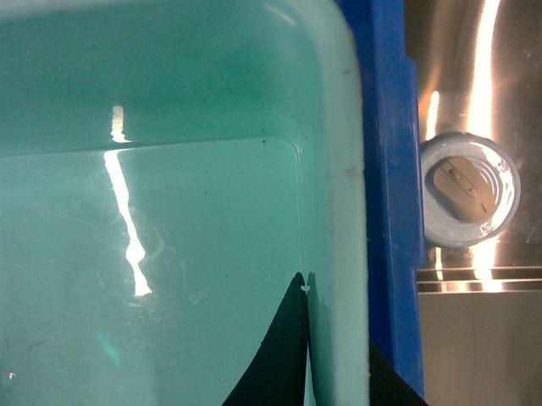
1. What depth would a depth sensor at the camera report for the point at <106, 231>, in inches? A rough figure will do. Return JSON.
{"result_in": 6}
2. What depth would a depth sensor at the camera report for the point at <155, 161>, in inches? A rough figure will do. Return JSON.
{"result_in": 6}
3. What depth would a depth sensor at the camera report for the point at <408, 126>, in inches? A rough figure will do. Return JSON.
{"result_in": 7}
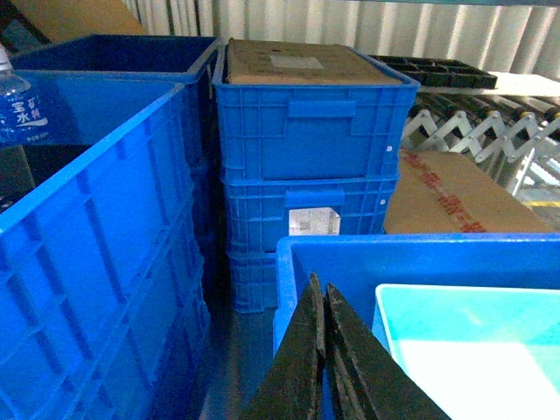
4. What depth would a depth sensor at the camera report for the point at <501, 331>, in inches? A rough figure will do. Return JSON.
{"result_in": 19}
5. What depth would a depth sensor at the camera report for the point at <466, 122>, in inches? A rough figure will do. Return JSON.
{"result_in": 42}
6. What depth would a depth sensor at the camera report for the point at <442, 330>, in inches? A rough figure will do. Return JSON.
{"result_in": 19}
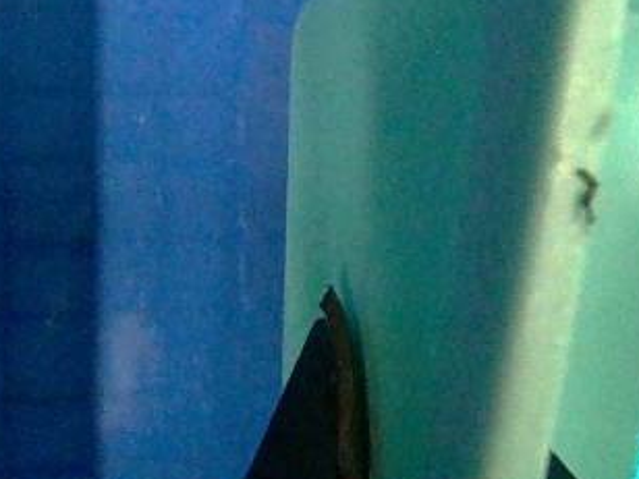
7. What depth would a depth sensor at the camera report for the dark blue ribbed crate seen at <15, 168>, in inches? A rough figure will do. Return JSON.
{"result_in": 12}
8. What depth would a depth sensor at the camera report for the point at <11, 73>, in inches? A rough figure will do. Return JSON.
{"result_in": 12}
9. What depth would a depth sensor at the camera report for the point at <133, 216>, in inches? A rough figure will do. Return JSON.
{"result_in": 13}
